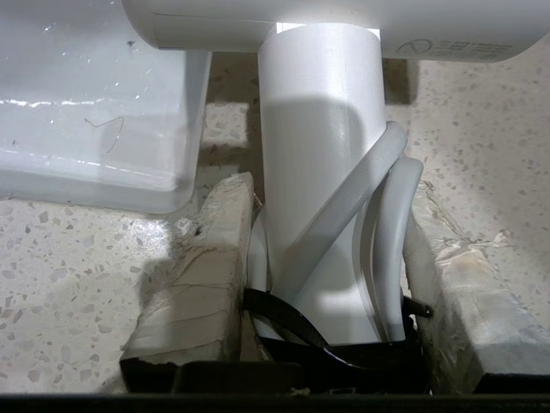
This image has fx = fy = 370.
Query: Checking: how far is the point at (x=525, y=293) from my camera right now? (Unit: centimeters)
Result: 20.2 centimeters.
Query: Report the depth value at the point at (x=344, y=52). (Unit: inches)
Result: 3.7 inches.
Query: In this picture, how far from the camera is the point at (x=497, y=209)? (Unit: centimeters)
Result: 20.3 centimeters.
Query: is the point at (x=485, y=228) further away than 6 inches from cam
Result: Yes.
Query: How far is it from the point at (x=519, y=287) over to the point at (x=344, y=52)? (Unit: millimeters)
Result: 184 millimeters.
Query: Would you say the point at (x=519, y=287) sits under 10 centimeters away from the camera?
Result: No.
